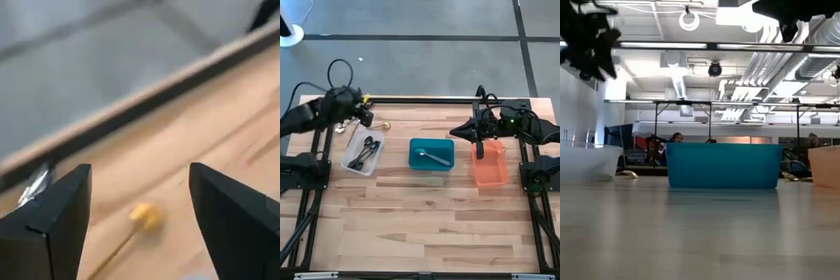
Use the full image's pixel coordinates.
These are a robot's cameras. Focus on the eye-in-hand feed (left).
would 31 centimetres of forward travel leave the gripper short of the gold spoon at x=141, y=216 nope
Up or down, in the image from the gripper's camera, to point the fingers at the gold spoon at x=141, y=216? To point right at the gold spoon at x=141, y=216, the image-frame shift for the gripper is down.
